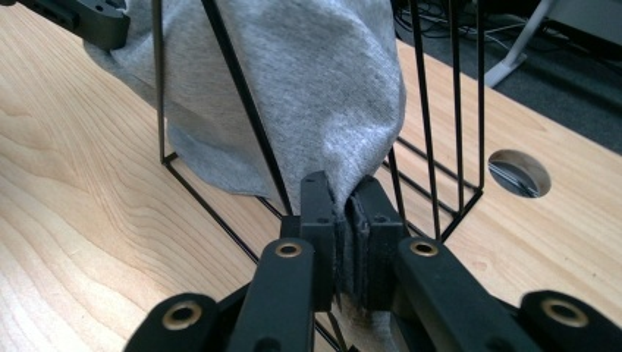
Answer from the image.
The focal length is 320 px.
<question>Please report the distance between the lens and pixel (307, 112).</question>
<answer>roughly 4.5 inches</answer>
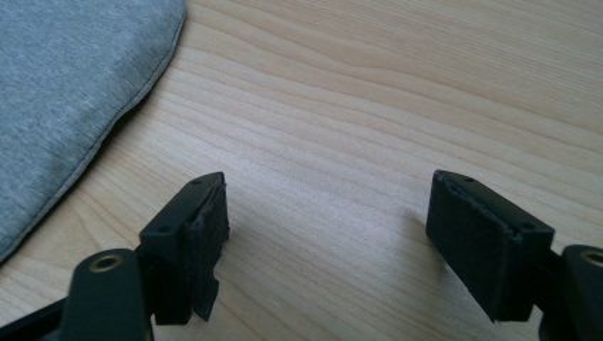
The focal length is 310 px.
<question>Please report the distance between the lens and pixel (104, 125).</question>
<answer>roughly 4.9 inches</answer>
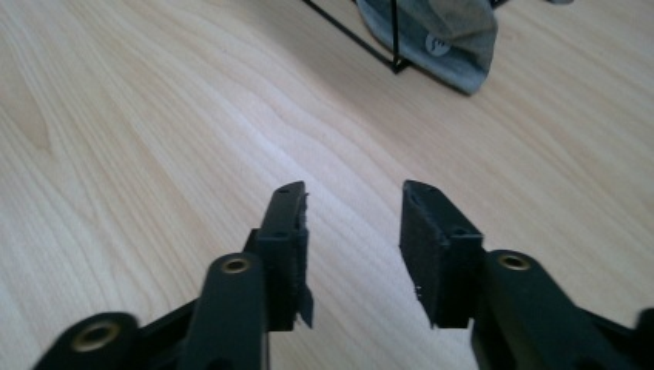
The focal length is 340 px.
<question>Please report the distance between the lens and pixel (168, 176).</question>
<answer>roughly 6.7 inches</answer>
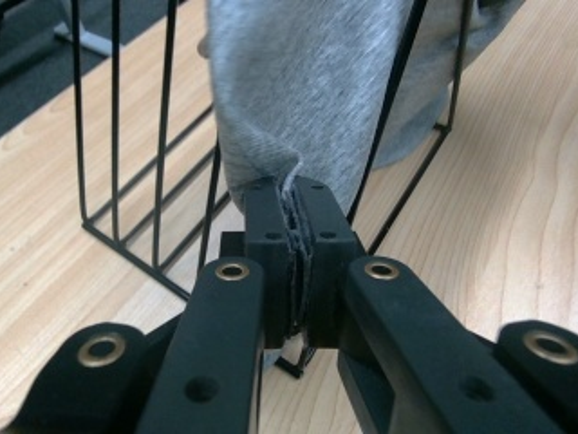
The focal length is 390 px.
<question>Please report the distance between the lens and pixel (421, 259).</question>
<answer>roughly 8.7 inches</answer>
